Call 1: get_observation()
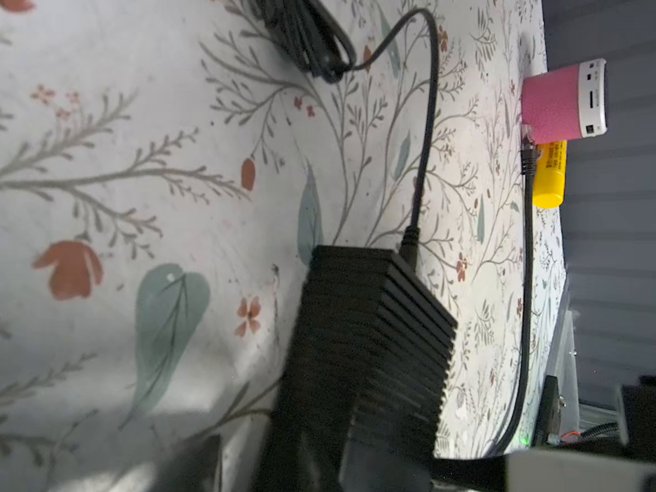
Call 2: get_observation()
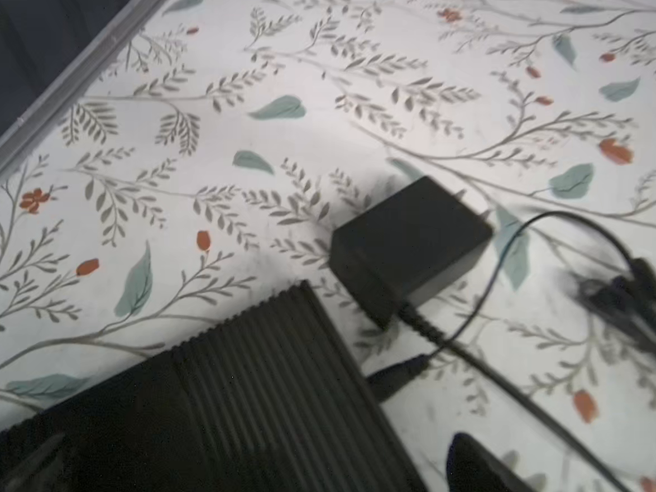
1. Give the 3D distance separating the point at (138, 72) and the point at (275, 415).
200 mm
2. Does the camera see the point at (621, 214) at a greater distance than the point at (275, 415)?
yes
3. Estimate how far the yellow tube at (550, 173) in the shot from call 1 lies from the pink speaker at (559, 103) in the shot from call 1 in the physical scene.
68 mm
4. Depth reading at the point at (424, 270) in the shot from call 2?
139 mm
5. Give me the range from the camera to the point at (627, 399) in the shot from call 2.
159 mm
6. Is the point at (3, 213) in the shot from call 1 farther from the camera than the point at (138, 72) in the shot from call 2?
no
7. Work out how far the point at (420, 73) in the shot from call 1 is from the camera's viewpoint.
204 mm
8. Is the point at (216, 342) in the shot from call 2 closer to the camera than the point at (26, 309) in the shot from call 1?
no
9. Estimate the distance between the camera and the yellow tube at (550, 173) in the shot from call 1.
419 mm
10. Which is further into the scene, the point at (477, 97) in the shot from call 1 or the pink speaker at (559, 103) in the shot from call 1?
the pink speaker at (559, 103) in the shot from call 1
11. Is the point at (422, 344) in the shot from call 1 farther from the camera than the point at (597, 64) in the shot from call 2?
no
